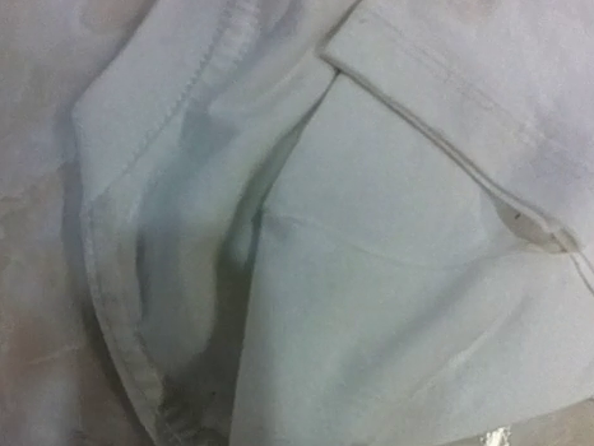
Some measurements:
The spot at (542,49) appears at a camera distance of 11 cm.
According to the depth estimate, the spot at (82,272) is 10 cm from the camera.
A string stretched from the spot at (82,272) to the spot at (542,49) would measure 15 cm.
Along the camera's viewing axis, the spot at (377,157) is 11 cm out.
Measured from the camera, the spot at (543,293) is 11 cm away.
